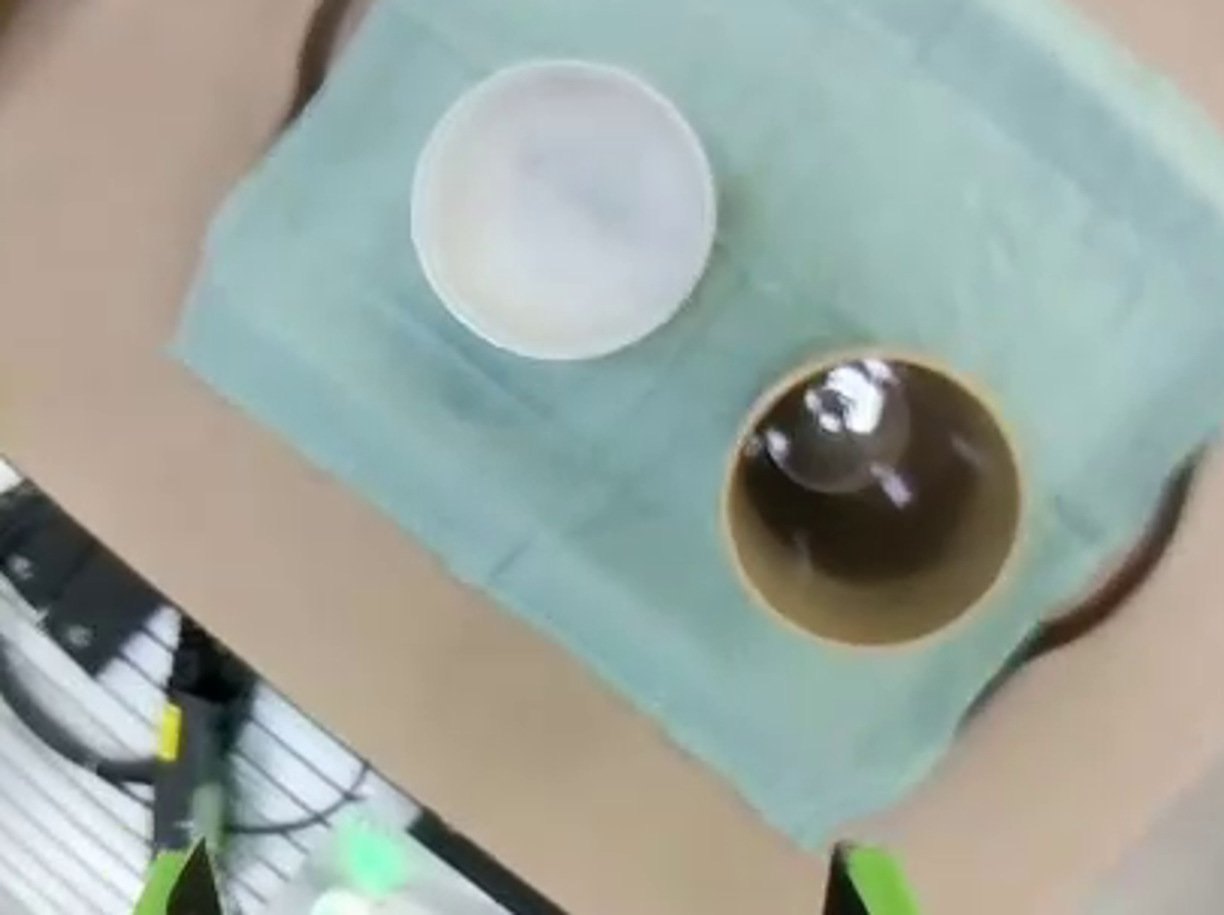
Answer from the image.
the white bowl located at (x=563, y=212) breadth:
11 centimetres
